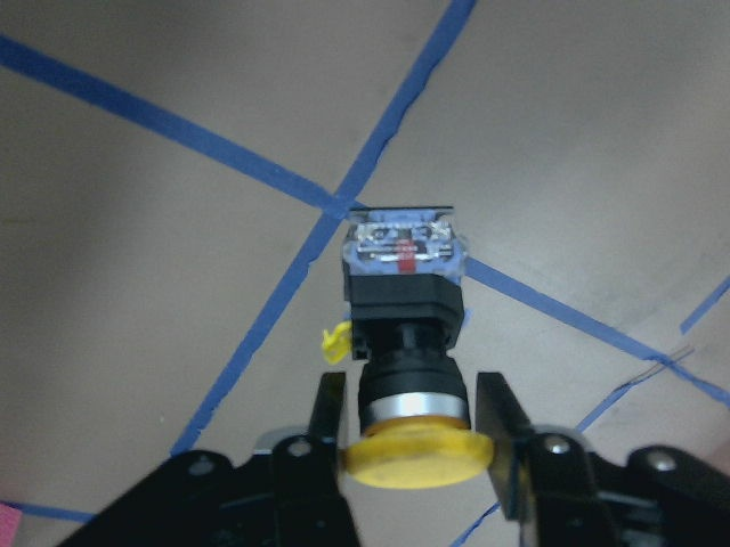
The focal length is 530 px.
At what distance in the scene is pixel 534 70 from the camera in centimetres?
22.2

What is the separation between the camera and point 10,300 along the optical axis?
0.732 feet

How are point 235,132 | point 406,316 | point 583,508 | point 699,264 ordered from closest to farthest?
point 583,508 < point 406,316 < point 235,132 < point 699,264

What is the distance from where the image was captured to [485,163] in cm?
24.0

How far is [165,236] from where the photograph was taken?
224mm

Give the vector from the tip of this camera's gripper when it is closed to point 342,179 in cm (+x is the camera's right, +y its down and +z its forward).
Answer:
(-2.5, -7.8, 6.9)

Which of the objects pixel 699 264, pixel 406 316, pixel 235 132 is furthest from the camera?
pixel 699 264

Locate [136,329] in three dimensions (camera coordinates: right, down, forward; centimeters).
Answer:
(-10.9, 2.7, 24.5)

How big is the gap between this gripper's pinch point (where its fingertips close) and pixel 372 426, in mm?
28

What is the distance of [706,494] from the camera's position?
93mm

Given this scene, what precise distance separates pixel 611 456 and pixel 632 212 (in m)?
0.22

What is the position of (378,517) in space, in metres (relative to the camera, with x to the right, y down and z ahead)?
(0.003, 0.173, 0.375)

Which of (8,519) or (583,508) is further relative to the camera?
(8,519)

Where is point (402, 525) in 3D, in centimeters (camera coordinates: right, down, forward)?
(2.0, 18.5, 38.8)

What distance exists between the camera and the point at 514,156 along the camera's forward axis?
0.24 meters

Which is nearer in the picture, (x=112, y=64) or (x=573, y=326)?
(x=112, y=64)

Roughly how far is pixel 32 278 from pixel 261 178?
10.4cm

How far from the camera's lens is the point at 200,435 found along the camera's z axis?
0.956 ft

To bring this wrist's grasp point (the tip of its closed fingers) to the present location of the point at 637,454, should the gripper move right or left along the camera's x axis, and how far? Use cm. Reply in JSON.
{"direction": "right", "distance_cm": 4.2}

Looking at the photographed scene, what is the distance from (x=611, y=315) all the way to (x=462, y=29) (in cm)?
19.5

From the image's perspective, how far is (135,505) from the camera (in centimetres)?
9.3

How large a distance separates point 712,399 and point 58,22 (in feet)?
1.49

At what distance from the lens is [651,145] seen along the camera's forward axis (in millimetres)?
257

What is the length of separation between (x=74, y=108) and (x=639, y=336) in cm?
32.4

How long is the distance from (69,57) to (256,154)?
0.07m

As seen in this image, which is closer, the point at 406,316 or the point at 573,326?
the point at 406,316

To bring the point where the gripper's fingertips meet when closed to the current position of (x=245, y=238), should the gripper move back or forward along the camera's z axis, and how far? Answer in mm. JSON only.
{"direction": "forward", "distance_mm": 74}
